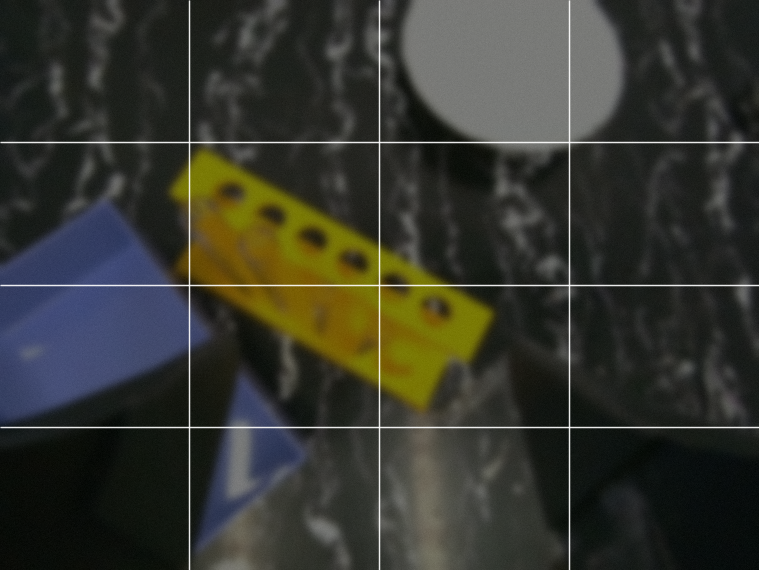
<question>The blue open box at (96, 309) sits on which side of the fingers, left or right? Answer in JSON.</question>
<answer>{"estimate": "left"}</answer>
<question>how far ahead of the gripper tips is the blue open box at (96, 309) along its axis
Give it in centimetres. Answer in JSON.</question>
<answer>{"estimate_cm": 14.2}</answer>
